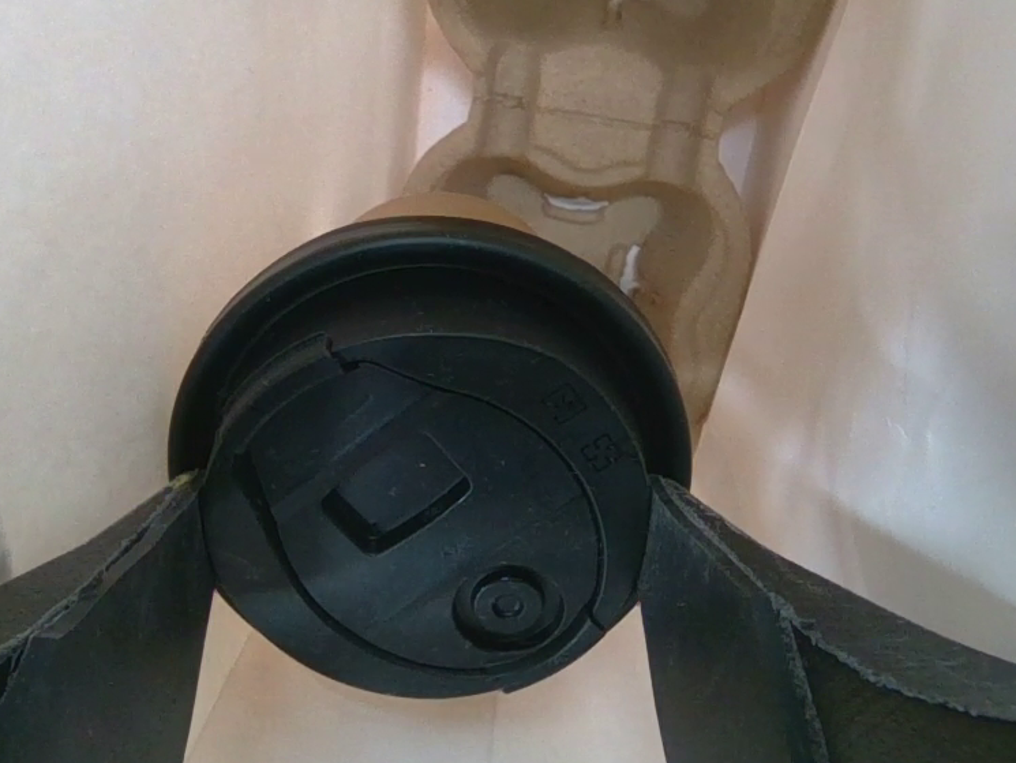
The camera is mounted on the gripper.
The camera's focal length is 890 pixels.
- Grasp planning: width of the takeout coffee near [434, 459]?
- About 3.1in
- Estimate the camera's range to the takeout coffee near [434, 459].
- About 5.3in
